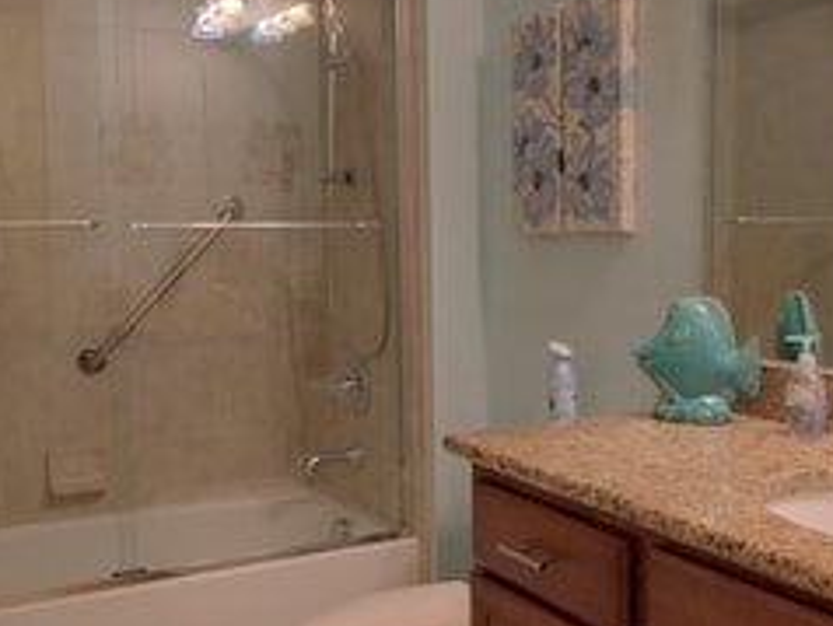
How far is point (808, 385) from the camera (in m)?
1.65
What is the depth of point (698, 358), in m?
1.79
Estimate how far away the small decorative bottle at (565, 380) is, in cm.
204.1
